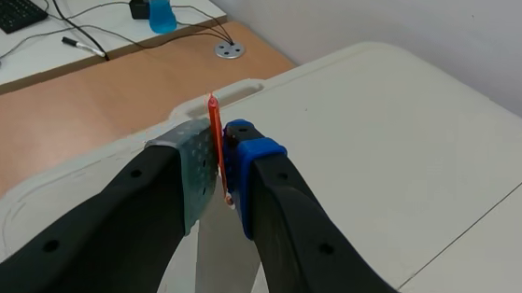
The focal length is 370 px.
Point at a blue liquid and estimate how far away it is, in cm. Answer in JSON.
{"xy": [162, 18], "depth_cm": 93.6}
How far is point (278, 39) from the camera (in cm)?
89.6
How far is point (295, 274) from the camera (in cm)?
6.4
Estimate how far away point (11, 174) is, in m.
0.63
